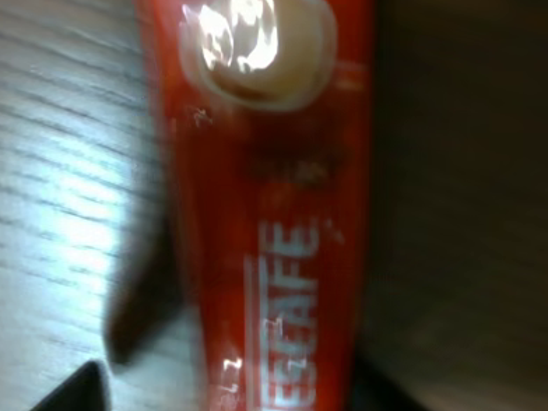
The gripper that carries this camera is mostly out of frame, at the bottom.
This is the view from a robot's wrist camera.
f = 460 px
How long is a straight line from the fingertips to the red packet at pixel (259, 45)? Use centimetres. approximately 6.9cm
